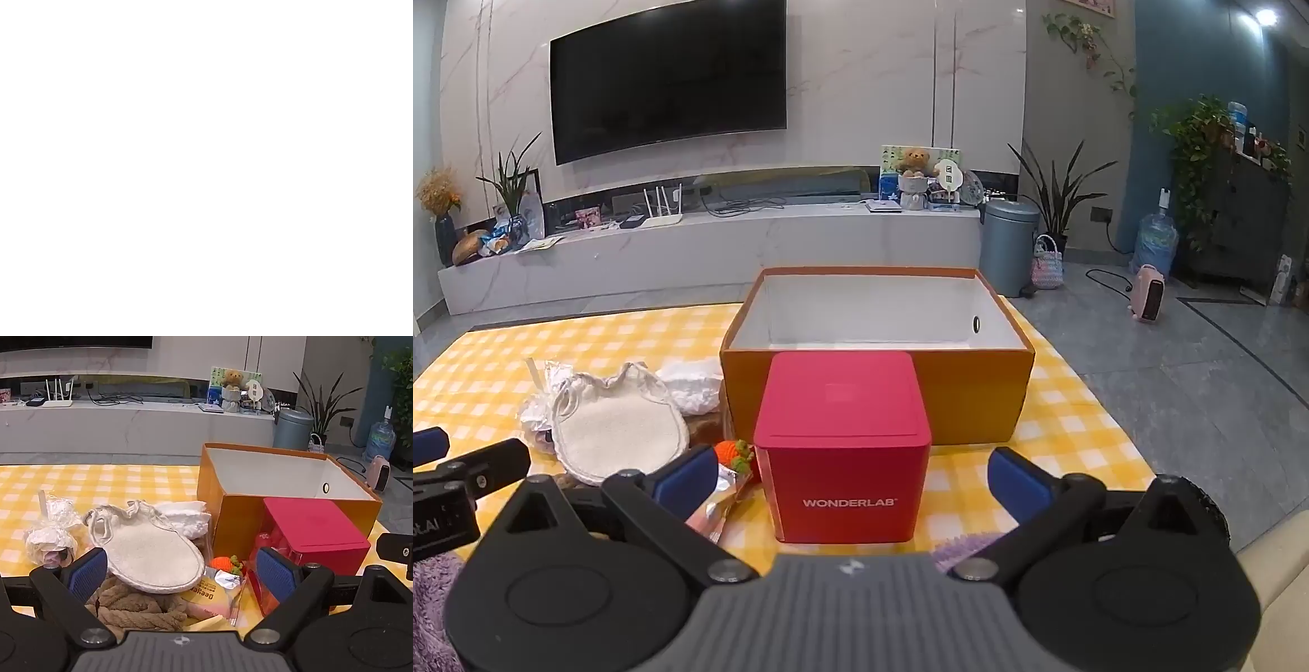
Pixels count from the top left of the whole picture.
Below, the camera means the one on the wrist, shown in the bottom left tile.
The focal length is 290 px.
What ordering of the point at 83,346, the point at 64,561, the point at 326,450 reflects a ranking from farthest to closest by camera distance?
the point at 326,450 → the point at 83,346 → the point at 64,561

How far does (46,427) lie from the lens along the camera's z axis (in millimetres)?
1572

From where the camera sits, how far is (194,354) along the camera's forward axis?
1.787 metres

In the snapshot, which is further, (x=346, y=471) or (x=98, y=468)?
(x=98, y=468)

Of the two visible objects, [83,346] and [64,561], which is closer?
[64,561]

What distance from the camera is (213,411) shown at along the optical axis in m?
1.829

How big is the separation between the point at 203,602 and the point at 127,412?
1.574 metres

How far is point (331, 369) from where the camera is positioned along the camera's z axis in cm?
204.2

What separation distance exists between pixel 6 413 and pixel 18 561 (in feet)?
5.315

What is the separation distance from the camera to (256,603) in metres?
0.364

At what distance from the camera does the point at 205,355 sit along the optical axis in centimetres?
180.7

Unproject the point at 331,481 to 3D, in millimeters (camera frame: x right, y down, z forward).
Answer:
(273, -44, 589)

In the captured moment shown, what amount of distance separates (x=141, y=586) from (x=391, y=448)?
8.925ft

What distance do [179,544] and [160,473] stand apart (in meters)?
0.332

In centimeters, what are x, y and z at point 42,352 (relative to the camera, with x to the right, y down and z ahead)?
(-108.6, -100.3, 151.6)

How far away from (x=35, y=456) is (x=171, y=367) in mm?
1084

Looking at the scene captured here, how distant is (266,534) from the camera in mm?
397

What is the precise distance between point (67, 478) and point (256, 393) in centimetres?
167.5

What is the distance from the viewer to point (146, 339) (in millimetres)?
1575

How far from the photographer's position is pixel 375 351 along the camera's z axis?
6.540ft

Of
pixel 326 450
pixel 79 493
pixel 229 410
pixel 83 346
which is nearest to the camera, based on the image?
pixel 79 493

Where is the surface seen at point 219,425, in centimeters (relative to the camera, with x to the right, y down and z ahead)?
(8.5, -50.6, 183.9)

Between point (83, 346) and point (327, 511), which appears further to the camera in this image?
point (83, 346)
